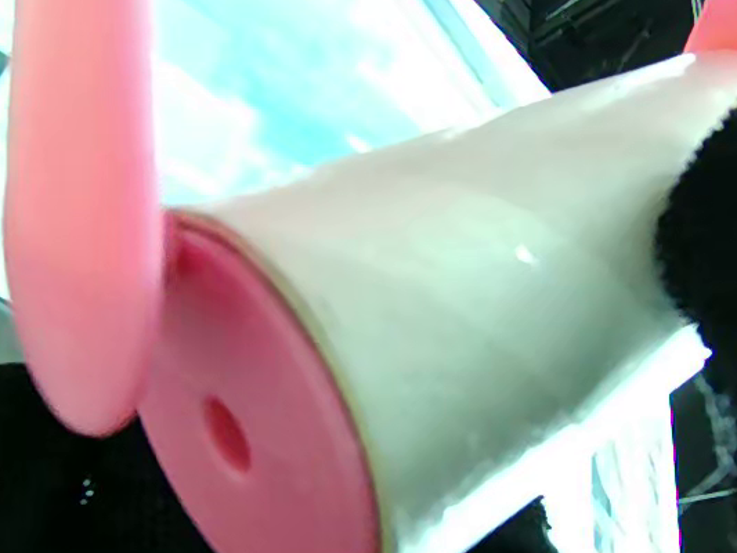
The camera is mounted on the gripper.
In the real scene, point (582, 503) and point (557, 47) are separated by 3.522 meters, point to point.
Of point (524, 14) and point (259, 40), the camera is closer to point (259, 40).
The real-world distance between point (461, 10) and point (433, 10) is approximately 0.041 meters.
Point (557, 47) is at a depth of 4.005 meters.
